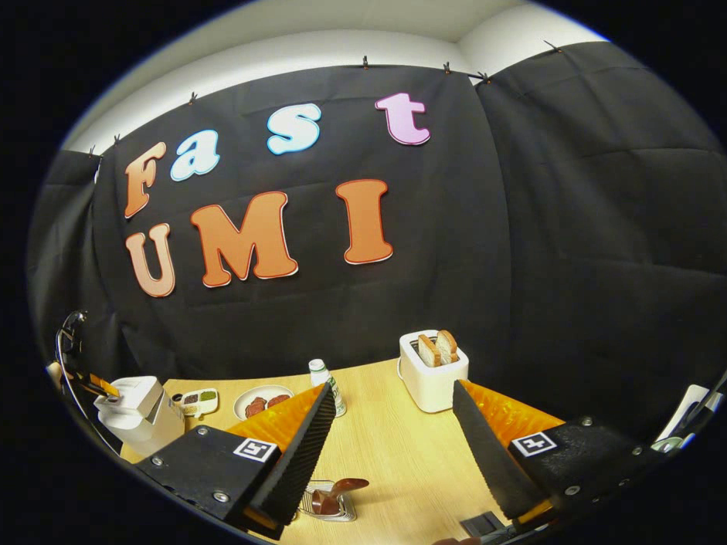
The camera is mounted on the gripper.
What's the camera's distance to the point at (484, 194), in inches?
Roughly 32.1 inches from the viewpoint.
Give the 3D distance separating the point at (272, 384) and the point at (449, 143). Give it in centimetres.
About 113.2 centimetres apart.
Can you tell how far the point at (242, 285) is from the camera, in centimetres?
Estimated at 75.9 centimetres.
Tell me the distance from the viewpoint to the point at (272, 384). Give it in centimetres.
About 68.7 centimetres from the camera.
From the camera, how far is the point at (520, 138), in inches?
27.0 inches.
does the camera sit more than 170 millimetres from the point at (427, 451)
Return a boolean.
True
